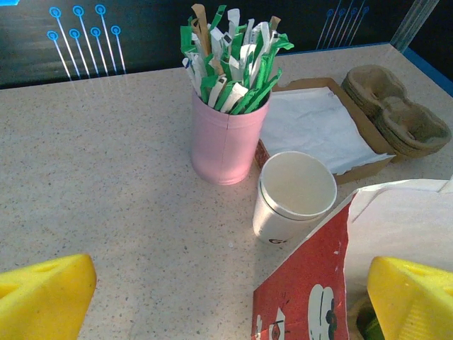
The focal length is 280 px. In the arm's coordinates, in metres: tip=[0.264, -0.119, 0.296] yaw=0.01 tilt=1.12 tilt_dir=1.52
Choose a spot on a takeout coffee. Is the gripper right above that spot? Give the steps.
Takeout coffee: at (294, 195)
Going straight down, the gripper lands: below the picture
Error right in the picture ≈ 0.118 m
Error up in the picture ≈ 0.177 m
Picture right, in the arm's axes = (cos(yaw), sin(yaw)) = (cos(0.01), sin(0.01)) = (1.000, 0.010)
Picture up, in the arm's axes = (-sin(yaw), cos(yaw)) = (-0.010, 1.000)
Move = error right * picture right + error up * picture up = 0.118 * (1.000, 0.010) + 0.177 * (-0.010, 1.000) = (0.116, 0.178) m
Goal = tip + move = (0.264, -0.119) + (0.116, 0.178) = (0.380, 0.059) m
Distance to move = sqrt(0.116^2 + 0.178^2) = 0.212 m
Lined up (within 0.02 m)? 0.212 >= 0.02, so no
